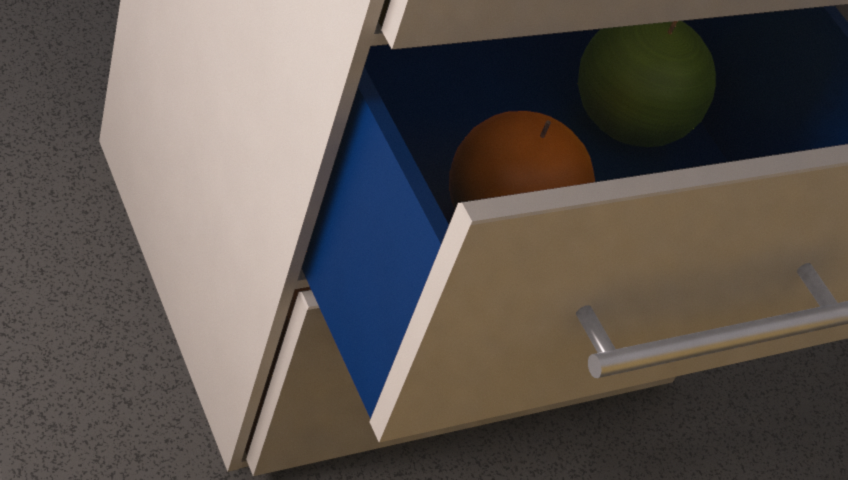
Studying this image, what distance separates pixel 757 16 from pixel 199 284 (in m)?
0.357

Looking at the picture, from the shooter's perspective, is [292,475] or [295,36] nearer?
[295,36]

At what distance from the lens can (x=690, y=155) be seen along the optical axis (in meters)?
0.933

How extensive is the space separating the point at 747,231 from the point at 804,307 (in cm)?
10.8

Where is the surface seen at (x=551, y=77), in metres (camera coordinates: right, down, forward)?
(0.077, -0.098, 0.947)

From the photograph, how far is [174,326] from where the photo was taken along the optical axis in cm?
96.9

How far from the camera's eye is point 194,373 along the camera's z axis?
3.106 feet

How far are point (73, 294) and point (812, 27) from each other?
47.0 cm

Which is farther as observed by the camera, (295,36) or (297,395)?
(297,395)

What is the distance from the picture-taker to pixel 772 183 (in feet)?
2.293

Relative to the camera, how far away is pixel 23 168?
3.376ft

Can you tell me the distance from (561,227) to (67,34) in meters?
0.579

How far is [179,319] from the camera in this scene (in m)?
0.958

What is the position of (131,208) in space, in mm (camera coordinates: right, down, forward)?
(-190, -20, 1016)

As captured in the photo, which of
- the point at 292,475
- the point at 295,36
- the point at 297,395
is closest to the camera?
the point at 295,36

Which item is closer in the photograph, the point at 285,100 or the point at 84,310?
the point at 285,100

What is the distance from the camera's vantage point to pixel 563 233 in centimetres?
66.0

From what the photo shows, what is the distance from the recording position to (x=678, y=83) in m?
0.874

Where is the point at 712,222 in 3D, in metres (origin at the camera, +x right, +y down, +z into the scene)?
(0.130, -0.008, 0.704)

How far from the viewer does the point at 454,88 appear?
91.8 centimetres

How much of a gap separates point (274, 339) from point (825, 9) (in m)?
0.345

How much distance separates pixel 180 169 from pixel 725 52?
328 millimetres

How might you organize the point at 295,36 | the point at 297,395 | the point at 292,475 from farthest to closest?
the point at 292,475
the point at 297,395
the point at 295,36
